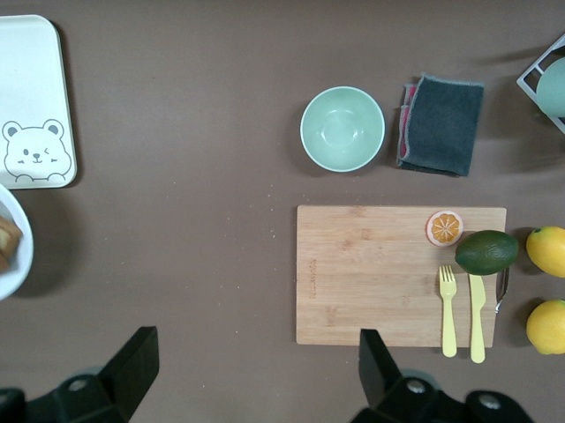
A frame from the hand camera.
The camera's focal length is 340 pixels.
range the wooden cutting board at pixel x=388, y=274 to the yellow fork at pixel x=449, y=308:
116 mm
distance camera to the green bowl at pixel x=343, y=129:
526 mm
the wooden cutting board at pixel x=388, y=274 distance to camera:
557 mm
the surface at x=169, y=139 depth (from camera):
557 mm
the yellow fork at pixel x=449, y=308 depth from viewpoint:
556 mm
